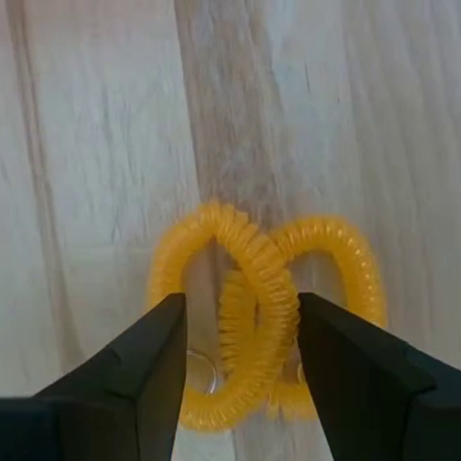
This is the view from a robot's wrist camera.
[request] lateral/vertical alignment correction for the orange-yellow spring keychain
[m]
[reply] Right: 0.005 metres; down: 0.010 metres
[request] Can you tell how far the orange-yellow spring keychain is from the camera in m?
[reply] 0.113 metres
